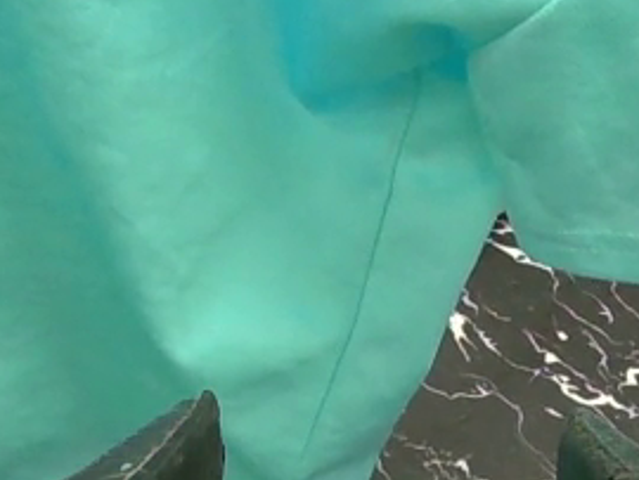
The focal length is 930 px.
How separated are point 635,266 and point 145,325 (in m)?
0.167

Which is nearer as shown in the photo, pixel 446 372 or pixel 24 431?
pixel 24 431

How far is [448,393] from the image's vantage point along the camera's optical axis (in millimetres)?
509

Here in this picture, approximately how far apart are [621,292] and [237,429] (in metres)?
0.326

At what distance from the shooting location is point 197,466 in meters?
0.134

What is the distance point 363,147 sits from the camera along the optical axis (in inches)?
12.24

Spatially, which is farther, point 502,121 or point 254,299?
point 254,299

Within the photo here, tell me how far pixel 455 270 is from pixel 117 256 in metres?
0.117

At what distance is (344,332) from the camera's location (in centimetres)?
34.4

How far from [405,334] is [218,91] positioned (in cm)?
11.3

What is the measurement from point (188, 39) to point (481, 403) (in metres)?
0.296

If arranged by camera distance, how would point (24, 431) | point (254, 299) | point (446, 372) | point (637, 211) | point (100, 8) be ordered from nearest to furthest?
point (637, 211), point (100, 8), point (254, 299), point (24, 431), point (446, 372)

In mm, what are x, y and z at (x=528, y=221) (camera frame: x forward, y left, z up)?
(265, -60, 5)

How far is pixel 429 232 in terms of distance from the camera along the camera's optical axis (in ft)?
1.057

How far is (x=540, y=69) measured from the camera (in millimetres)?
235

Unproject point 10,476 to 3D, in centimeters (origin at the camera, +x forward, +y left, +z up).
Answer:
(39.7, 13.0, -10.1)

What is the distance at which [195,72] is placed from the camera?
29.2 cm

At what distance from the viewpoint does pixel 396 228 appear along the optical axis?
323mm

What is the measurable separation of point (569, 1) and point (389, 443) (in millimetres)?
309

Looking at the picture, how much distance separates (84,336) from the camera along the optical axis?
1.192 ft

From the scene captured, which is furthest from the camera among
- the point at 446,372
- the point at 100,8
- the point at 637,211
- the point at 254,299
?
the point at 446,372

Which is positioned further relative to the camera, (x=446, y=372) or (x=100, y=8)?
(x=446, y=372)

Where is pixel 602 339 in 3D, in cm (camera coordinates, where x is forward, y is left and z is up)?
(55.1, -17.2, -6.0)
